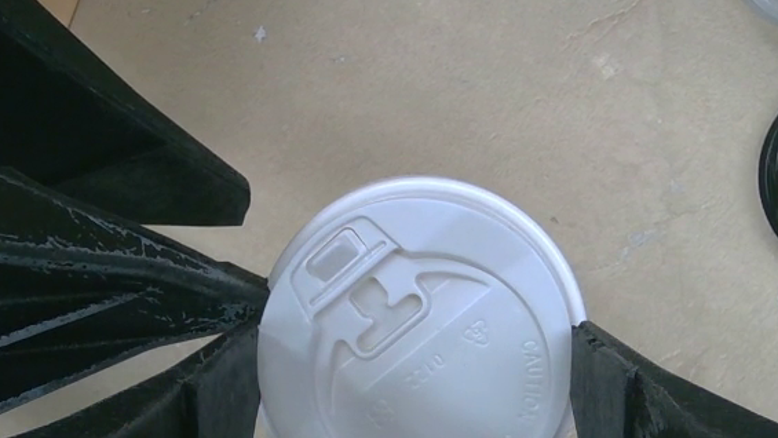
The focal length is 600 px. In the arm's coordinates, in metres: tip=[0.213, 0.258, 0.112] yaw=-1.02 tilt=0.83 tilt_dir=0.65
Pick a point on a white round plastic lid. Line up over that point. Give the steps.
White round plastic lid: pixel (424, 309)
Where the gripper would land: (415, 335)
Gap right in the picture ≈ 0.003 m
Gap up in the picture ≈ 0.006 m
Picture right, in the arm's axes = (cos(yaw), sin(yaw)) = (cos(-1.02), sin(-1.02)) = (0.523, -0.852)
Picture up, in the arm's axes = (-sin(yaw), cos(yaw)) = (0.852, 0.523)
Move = gap right × picture right + gap up × picture up = 0.003 × (0.523, -0.852) + 0.006 × (0.852, 0.523) = (0.007, 0.001) m
Goal = tip + move = (0.213, 0.258) + (0.007, 0.001) = (0.220, 0.259) m
Distance to move = √(0.007² + 0.001²) = 0.007 m
Already lined up (within 0.02 m)? 0.007 < 0.02, so yes
